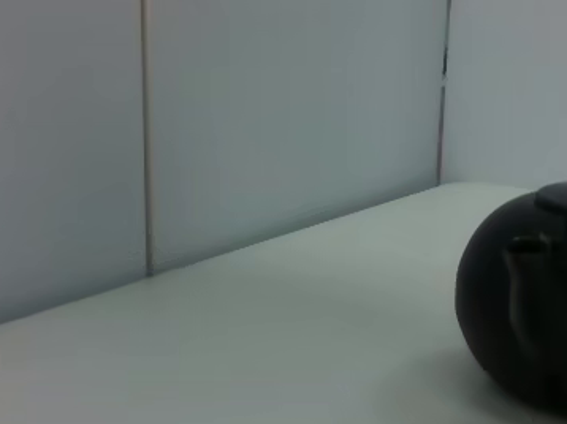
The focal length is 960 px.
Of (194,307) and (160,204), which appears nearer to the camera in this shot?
(194,307)

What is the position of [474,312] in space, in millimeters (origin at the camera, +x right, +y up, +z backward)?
(82, -43, -421)

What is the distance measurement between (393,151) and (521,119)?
124 mm

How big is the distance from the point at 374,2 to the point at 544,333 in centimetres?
47.3

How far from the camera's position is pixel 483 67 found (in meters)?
0.887

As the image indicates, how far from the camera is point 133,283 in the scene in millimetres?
597

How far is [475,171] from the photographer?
913 millimetres

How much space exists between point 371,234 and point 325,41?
0.150 meters

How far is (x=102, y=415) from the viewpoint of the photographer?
40.7 cm

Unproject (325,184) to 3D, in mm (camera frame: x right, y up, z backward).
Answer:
(33, 22, -767)

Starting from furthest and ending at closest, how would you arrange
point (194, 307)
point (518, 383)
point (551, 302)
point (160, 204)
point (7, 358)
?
point (160, 204)
point (194, 307)
point (7, 358)
point (518, 383)
point (551, 302)

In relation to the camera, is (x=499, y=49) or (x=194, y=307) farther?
(x=499, y=49)

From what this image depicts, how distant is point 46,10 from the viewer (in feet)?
1.697

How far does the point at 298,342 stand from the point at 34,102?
193mm

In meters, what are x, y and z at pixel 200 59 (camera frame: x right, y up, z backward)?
(-0.054, 0.098, -0.622)

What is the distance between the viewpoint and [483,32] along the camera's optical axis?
0.881m

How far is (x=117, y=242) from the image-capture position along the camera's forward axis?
0.587 m

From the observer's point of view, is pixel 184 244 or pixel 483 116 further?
pixel 483 116

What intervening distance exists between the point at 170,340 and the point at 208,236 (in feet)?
0.549

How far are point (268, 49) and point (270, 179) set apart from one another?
0.306 ft

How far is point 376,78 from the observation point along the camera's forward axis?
805 mm

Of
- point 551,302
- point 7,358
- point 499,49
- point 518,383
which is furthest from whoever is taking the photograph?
point 499,49

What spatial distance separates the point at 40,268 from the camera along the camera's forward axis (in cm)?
54.0
